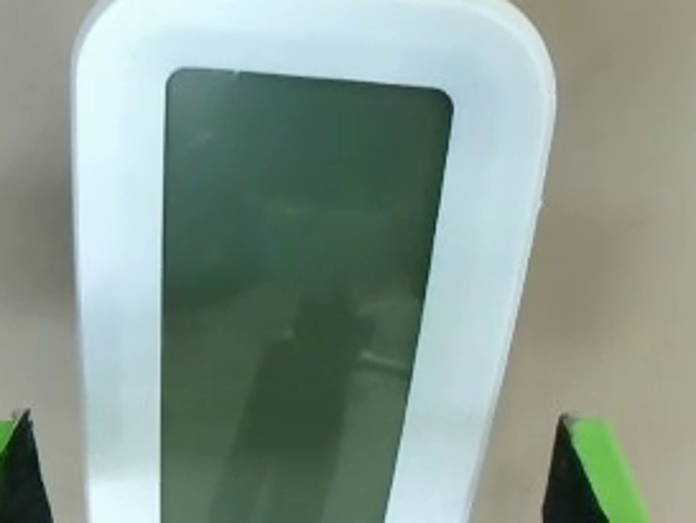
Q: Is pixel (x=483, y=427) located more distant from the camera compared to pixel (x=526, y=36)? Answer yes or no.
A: Yes.
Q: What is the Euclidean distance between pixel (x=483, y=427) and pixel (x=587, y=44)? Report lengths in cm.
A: Around 7.3 cm.
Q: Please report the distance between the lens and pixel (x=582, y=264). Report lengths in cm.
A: Around 18.8 cm.
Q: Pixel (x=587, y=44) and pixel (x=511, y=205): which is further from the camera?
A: Pixel (x=587, y=44).
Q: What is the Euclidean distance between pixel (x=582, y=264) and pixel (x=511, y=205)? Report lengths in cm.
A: Around 6.2 cm.
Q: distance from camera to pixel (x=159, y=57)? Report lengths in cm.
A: Around 12.2 cm.
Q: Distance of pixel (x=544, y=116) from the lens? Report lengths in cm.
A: Around 12.6 cm.
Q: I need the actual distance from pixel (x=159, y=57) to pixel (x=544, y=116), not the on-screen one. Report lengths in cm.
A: Around 5.4 cm.
